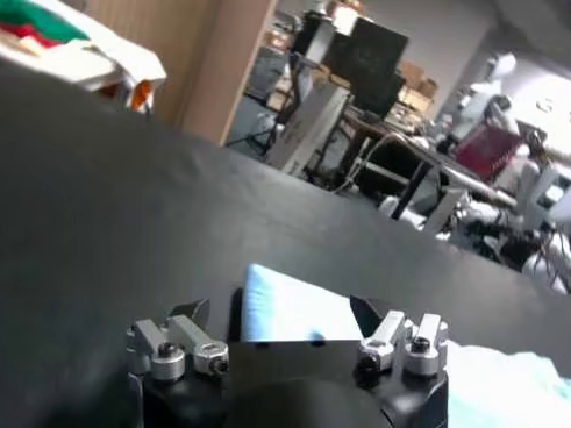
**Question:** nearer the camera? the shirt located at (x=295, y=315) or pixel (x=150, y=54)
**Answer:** shirt located at (x=295, y=315)

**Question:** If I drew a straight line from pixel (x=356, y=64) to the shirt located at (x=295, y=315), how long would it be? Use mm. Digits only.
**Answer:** 2102

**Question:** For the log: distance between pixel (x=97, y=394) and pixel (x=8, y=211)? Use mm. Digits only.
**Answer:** 151

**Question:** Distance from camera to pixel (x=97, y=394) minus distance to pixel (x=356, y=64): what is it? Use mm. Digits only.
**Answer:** -1952

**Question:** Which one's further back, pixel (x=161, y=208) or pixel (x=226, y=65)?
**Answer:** pixel (x=226, y=65)

